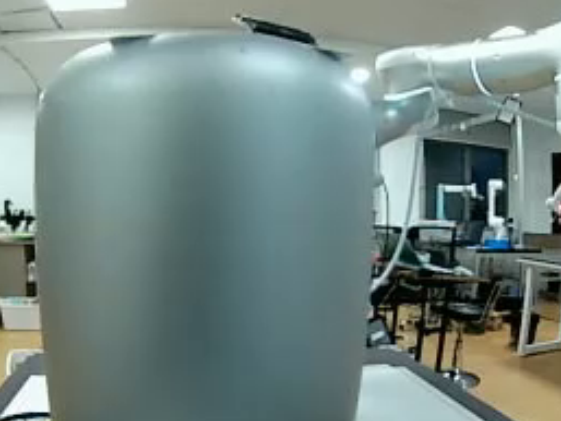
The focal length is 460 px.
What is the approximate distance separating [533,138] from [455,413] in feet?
20.069

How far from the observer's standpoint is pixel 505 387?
2492 mm

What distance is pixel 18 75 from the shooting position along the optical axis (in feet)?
14.032

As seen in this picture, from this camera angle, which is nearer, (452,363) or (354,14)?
(452,363)

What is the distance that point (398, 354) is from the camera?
2.607ft

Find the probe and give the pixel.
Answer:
(208, 293)

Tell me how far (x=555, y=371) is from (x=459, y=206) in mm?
2917

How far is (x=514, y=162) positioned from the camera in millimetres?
5412

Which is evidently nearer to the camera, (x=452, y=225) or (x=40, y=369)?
(x=40, y=369)

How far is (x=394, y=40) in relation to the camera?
13.413 feet

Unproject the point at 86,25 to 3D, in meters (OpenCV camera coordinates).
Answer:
(-1.598, -1.645, 3.503)

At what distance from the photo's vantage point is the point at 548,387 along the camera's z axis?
2.447m

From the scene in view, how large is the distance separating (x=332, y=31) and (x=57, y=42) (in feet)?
8.051

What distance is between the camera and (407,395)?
0.593 m

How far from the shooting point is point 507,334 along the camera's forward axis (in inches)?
147.05

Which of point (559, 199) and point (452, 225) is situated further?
point (452, 225)

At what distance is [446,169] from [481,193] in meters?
0.597

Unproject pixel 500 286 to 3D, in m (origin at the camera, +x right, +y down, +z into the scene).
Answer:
(1.398, 0.438, 2.639)
